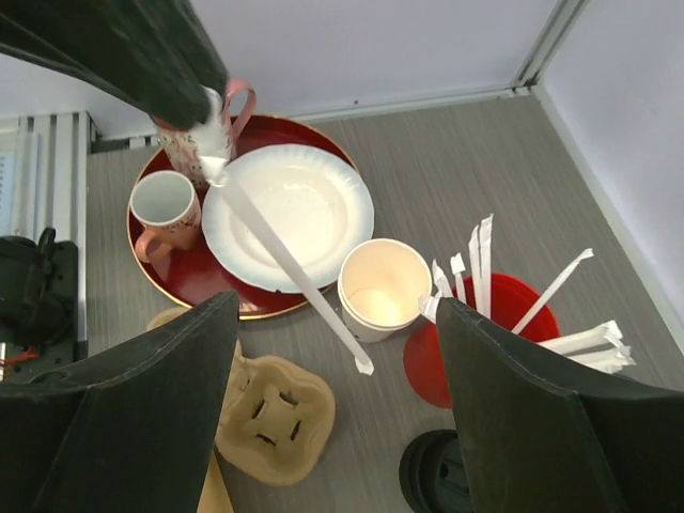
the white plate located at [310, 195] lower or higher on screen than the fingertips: higher
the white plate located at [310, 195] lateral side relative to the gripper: left
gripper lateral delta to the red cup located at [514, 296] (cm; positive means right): +16.1
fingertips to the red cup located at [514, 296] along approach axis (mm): 139
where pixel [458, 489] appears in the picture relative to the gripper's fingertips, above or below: below
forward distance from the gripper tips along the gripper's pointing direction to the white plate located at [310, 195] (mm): 335
